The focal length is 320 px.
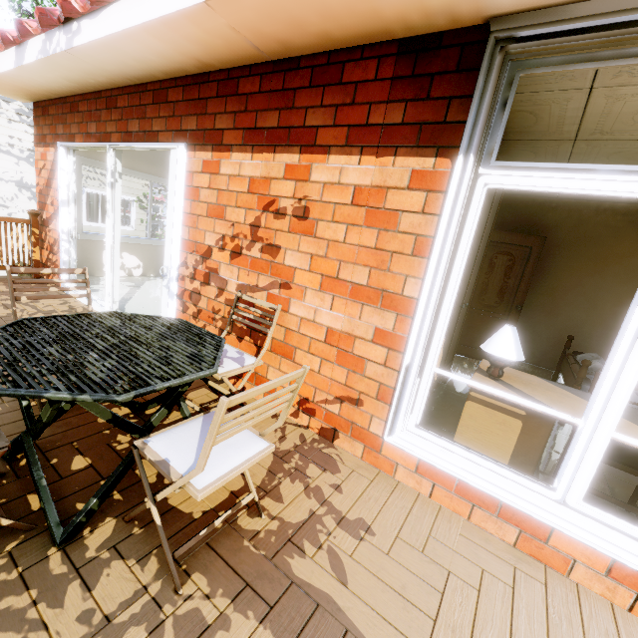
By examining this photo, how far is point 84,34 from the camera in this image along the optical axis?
2645 millimetres

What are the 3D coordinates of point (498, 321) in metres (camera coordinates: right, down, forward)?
(2.93, 0.04, 5.19)

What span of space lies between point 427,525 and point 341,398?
0.93m

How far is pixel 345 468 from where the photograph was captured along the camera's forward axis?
223 cm

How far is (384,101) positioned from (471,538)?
2663 mm

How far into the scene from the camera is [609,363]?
5.10 ft

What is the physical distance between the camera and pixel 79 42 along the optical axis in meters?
2.70

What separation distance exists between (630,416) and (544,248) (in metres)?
4.38

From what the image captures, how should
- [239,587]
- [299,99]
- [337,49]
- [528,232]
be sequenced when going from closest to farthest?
[239,587] → [337,49] → [299,99] → [528,232]

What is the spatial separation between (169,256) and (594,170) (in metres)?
3.39

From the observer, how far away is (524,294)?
4.98 meters

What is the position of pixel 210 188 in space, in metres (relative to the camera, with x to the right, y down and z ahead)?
(-0.99, -1.19, 2.92)

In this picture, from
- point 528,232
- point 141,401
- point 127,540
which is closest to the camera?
point 127,540

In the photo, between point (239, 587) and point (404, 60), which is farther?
point (404, 60)

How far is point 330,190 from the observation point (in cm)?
224

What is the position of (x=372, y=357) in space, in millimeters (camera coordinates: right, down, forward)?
(369, 266, 2209)

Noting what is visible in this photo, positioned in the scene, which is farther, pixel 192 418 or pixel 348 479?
pixel 348 479

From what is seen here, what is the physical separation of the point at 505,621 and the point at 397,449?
3.06 feet

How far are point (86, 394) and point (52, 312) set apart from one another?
146 inches

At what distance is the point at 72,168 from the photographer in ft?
15.0

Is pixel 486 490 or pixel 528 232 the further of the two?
pixel 528 232

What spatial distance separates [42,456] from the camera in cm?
187

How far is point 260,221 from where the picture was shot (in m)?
2.63
